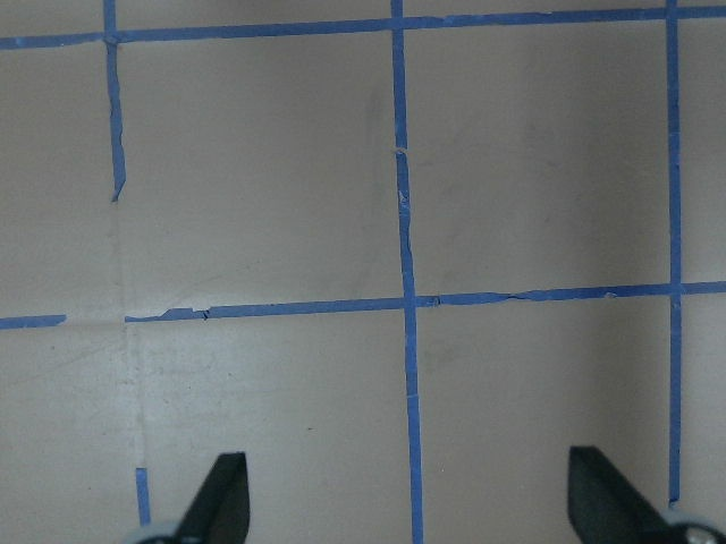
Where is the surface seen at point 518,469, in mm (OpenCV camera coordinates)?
(137, 184, 480)

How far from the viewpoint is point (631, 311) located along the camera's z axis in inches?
18.53

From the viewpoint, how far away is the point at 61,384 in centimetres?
46.4

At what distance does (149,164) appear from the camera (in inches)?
17.78

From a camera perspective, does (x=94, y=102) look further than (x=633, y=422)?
No

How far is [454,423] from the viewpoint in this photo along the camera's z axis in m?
0.475

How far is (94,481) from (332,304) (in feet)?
0.883

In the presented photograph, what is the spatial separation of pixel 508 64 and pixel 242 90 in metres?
0.230

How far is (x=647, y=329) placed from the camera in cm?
47.2

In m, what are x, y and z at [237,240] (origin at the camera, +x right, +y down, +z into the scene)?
(-0.115, -0.024, 0.459)

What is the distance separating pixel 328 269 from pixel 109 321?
198 millimetres

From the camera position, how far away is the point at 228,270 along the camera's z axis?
18.12 inches

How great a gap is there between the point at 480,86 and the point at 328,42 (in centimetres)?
13.6

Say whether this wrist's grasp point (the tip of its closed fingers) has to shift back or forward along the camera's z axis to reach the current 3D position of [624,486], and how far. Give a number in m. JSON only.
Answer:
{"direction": "back", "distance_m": 0.039}

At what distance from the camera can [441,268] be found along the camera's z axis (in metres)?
0.464

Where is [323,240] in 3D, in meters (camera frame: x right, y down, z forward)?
(-0.040, -0.024, 0.460)

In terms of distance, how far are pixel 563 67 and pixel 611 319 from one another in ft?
0.742

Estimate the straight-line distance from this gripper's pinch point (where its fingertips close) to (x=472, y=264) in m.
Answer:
0.322

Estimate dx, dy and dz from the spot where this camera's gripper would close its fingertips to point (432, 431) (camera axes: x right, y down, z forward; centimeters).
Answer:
(4.6, 8.8, 31.6)

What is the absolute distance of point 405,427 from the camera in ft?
1.558

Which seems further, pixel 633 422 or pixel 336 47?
pixel 633 422

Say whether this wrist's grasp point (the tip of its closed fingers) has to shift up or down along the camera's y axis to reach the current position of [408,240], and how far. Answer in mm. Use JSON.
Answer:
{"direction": "up", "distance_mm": 85}

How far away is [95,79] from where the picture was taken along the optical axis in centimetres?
44.5

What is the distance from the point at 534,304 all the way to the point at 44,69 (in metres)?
0.470
